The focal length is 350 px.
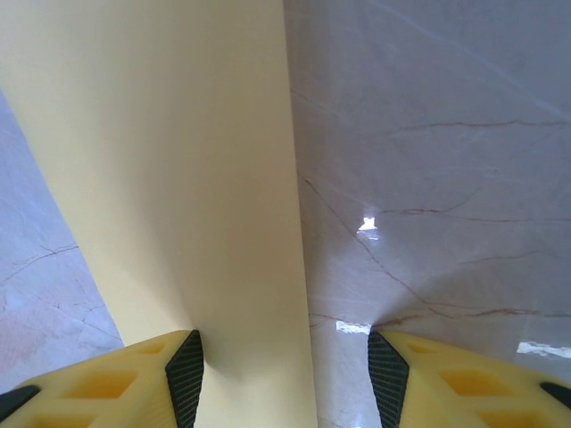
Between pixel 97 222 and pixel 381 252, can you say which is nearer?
pixel 381 252

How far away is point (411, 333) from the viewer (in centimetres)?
8.5

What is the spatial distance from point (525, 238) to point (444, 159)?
0.021m

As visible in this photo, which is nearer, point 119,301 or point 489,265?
point 489,265

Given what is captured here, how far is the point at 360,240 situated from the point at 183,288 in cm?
5.8

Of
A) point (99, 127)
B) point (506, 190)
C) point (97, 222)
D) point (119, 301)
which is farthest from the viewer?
point (119, 301)

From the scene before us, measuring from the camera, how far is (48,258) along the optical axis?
0.139 m

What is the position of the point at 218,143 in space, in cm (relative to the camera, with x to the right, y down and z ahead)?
(-1.4, -1.6, 7.7)

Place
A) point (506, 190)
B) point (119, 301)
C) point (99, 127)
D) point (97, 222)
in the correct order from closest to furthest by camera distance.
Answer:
1. point (506, 190)
2. point (99, 127)
3. point (97, 222)
4. point (119, 301)

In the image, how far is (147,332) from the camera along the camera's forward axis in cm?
13.3

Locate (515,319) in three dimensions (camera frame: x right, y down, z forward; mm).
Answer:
(49, 22, 73)

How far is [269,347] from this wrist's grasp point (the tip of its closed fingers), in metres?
0.014

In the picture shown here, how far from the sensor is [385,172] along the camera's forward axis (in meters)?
0.067

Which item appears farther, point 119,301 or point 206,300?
point 119,301

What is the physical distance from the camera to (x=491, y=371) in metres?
0.066

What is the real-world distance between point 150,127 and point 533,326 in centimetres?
9.5

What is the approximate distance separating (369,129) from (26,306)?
192mm

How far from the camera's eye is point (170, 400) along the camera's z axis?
0.070 m

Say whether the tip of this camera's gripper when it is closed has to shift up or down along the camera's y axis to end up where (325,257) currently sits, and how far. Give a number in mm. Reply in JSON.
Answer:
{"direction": "up", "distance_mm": 25}

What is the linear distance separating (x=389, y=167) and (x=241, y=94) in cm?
3.2

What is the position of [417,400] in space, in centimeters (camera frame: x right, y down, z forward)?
(2.4, 3.3, 6.2)

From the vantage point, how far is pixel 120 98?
0.267 ft

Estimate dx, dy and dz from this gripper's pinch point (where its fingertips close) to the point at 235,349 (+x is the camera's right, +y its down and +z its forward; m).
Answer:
(-0.016, 0.007, 0.017)

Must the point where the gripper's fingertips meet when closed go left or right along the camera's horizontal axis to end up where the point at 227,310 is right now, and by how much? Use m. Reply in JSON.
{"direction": "left", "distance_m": 0.017}

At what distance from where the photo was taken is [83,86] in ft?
0.277

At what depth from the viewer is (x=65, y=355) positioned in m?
0.188
